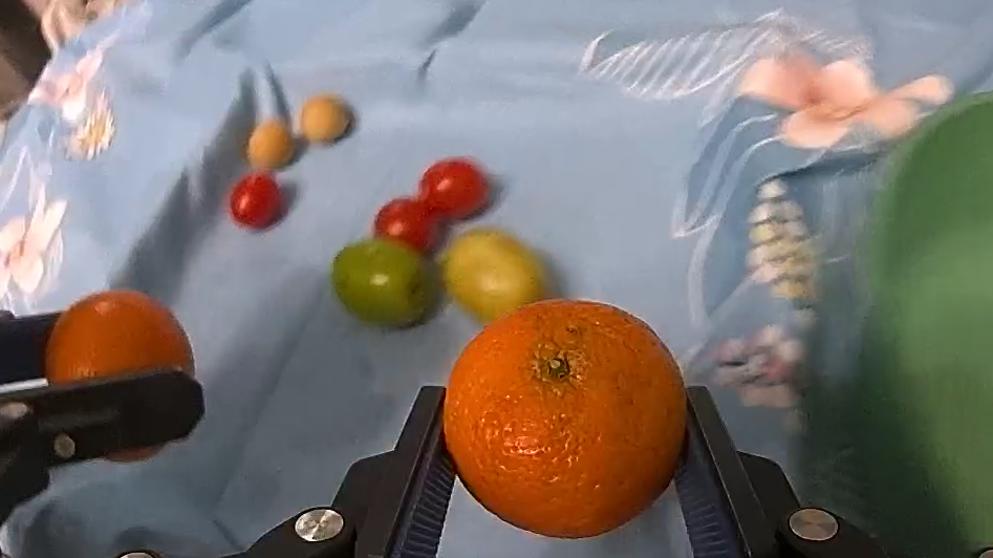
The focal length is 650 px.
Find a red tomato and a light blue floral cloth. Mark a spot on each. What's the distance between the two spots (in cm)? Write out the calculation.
Red tomato: pixel (454, 187), depth ≈ 27.2 cm
Light blue floral cloth: pixel (682, 49), depth ≈ 30.5 cm
Offset across the image ≈ 12.6 cm
Depth offset = 30.5 - 27.2 = 3.3 cm
Straight-line distance = sqrt(offset across the image^2 + depth offset^2) = sqrt(12.6^2 + 3.3^2) = 13.0 cm
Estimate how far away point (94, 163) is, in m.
0.351
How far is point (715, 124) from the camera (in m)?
0.284
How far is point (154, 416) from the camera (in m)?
0.120
